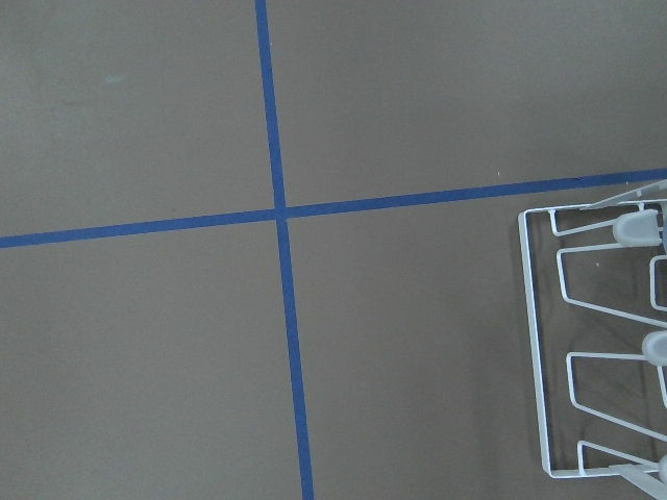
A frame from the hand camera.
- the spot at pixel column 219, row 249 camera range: 44.0cm
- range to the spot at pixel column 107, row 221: 44.5cm
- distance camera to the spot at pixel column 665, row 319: 42.2cm
